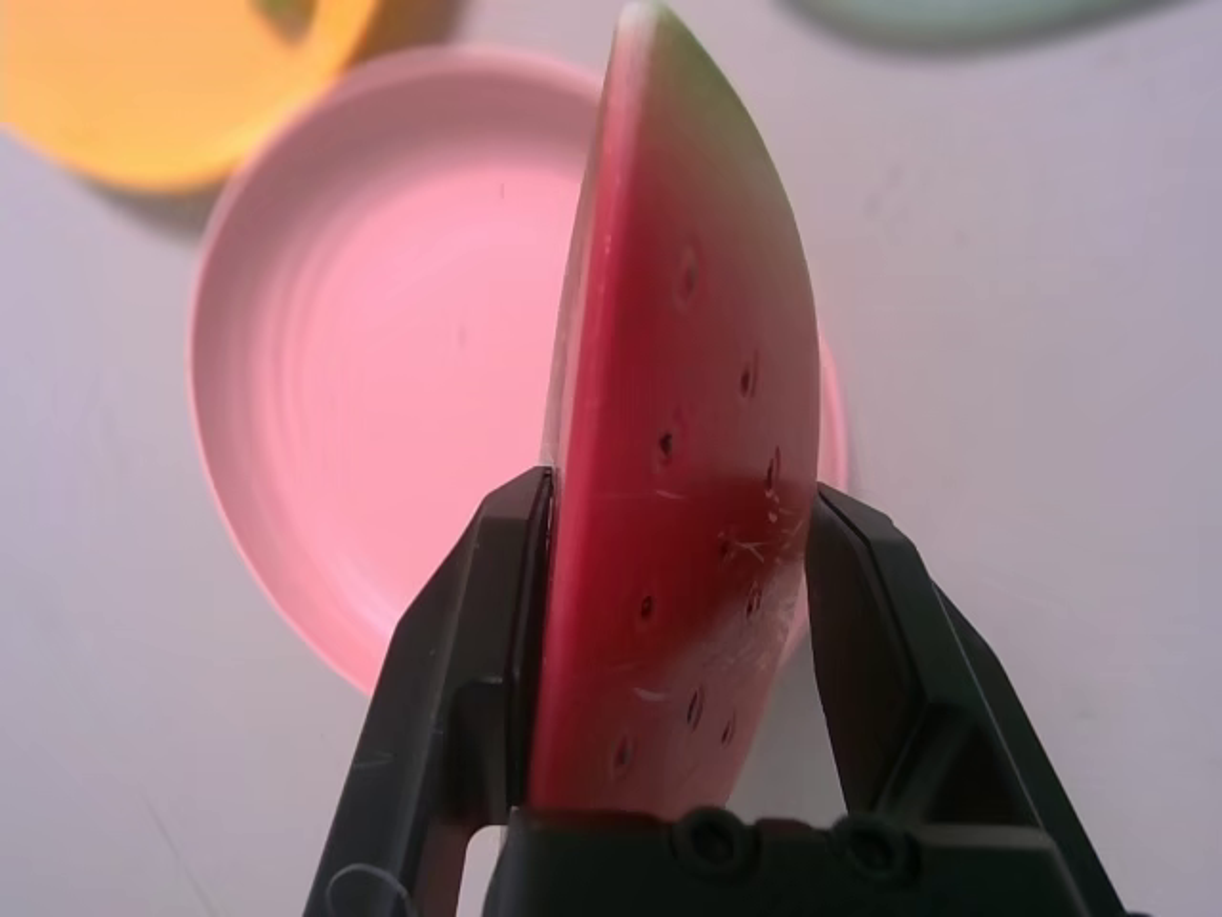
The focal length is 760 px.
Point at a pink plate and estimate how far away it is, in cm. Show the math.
Location: (384, 268)
Opposite edges: (321, 656), (421, 53)
Size in the image = √((421 − 321)² + (656 − 53)²) = 611 px
Physical size ≈ 18.7 cm
Depth = focal length × physical size / size in the image = 760 × 18.7 / 611 = 23.3 cm
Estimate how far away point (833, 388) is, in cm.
19.3
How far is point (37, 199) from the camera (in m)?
0.26
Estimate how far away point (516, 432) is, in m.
0.23
